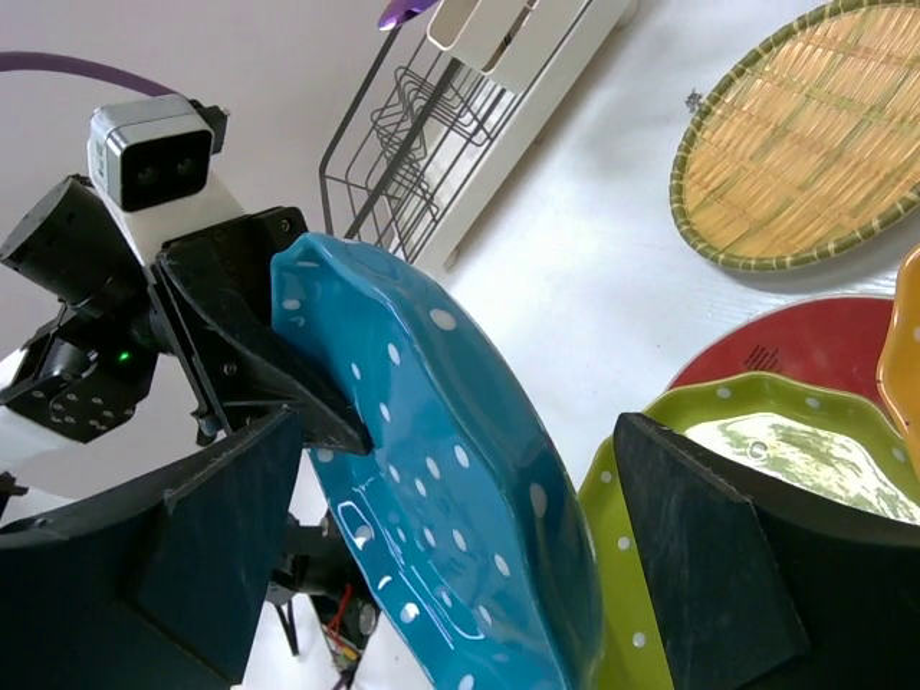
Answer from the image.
gap between jaw tips and the tan woven bowl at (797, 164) in cm? Round it.

About 32 centimetres.

